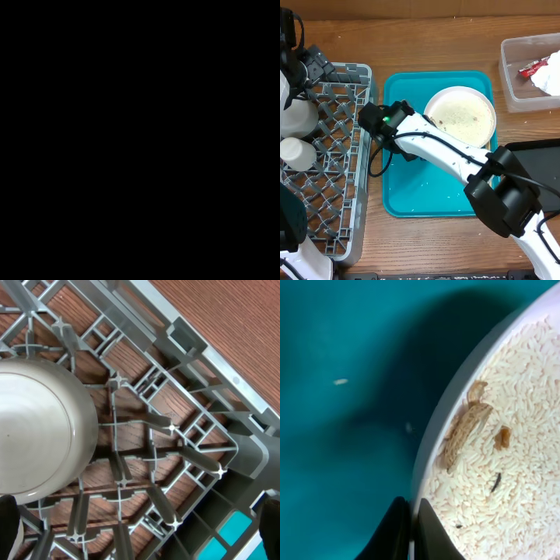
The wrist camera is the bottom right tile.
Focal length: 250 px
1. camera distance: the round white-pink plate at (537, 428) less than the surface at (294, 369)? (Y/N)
N.
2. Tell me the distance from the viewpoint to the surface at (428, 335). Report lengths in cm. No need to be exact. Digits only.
14
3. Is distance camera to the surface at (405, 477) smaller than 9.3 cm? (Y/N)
N.
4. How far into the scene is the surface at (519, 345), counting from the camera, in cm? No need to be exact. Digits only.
11
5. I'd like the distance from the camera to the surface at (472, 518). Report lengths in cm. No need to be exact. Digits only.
12
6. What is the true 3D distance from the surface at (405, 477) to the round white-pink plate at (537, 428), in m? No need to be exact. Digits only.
0.08
